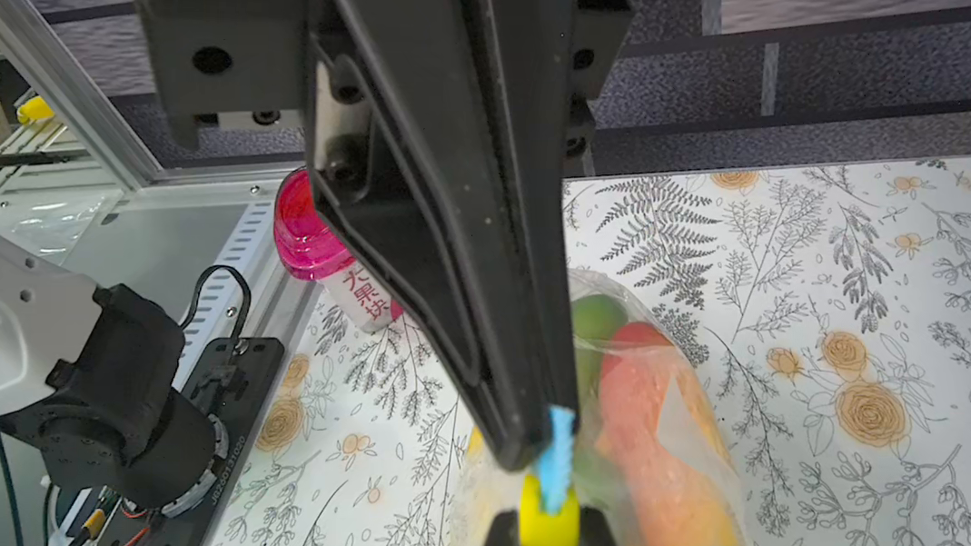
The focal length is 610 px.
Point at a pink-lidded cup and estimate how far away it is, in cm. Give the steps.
Position in the image: (315, 256)
Edges: (278, 193), (372, 331)
Span in the image = sqrt((372 - 278)^2 + (331 - 193)^2) = 167 px
Real span: about 12.1 cm
Distance = focal length * real span / span in the image = 610 * 12.1 / 167 = 44.2 cm
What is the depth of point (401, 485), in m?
0.398
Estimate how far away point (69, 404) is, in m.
0.324
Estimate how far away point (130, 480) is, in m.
0.375
